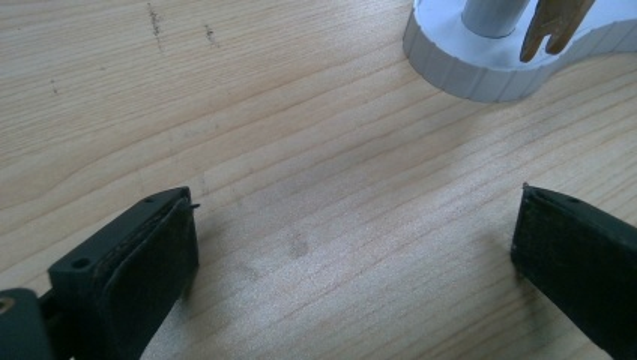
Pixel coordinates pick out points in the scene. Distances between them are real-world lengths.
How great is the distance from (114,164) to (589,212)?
132mm

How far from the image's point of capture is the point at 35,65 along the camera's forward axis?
0.130m

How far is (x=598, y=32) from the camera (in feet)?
0.392

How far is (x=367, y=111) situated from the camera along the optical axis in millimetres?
118

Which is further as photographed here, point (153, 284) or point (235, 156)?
point (235, 156)

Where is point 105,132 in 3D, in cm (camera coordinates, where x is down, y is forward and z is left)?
(-1.7, 11.5, 7.6)

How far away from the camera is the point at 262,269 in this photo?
3.67 inches

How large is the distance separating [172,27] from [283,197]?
9.5 cm

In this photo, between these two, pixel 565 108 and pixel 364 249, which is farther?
pixel 565 108

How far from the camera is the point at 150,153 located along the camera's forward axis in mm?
111

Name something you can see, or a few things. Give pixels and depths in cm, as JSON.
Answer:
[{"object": "tag", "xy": [550, 30], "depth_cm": 9.1}]

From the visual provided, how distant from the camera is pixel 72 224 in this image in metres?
0.100

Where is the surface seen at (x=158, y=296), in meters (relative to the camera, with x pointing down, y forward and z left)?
(0.025, 0.069, 0.034)

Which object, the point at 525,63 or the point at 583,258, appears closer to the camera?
the point at 583,258

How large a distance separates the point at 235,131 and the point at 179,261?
0.053m

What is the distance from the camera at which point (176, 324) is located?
0.087m

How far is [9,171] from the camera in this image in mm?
108

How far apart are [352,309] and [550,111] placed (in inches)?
3.95
